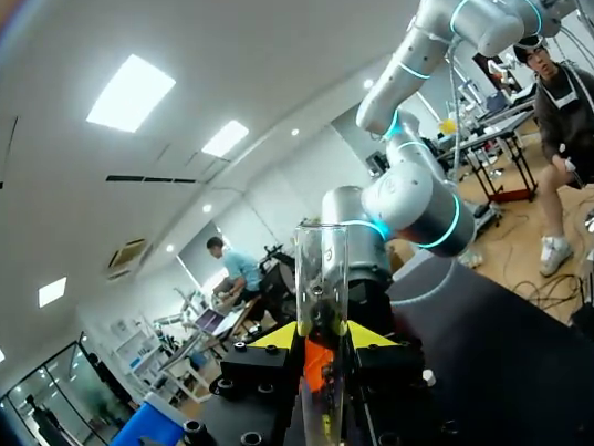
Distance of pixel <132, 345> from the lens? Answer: 126.5in
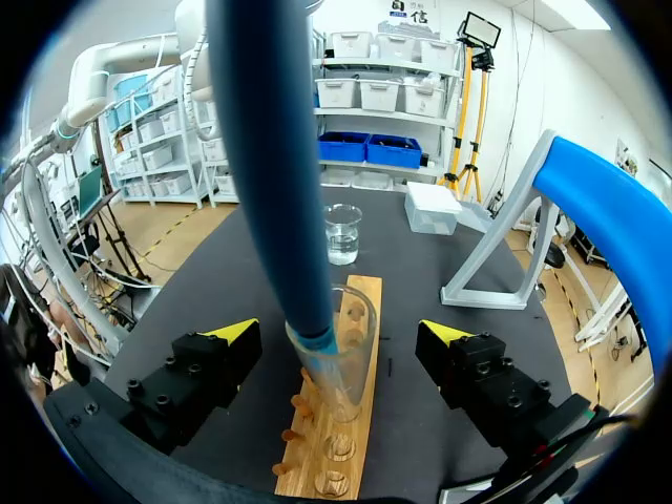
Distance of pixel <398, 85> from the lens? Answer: 49.4in
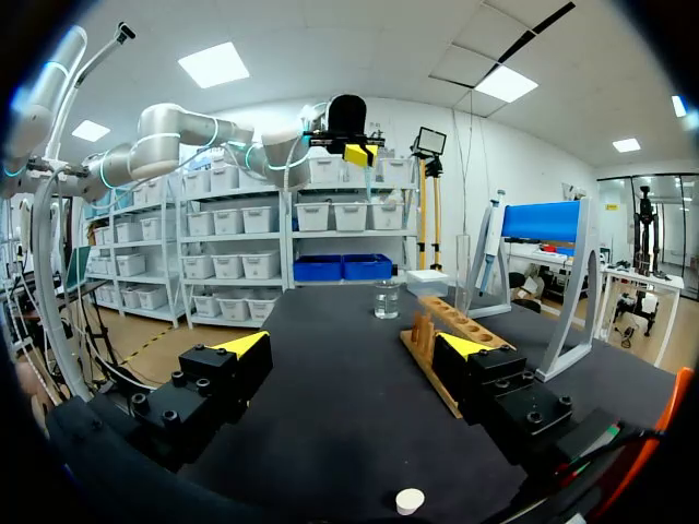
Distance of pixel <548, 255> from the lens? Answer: 57.3in
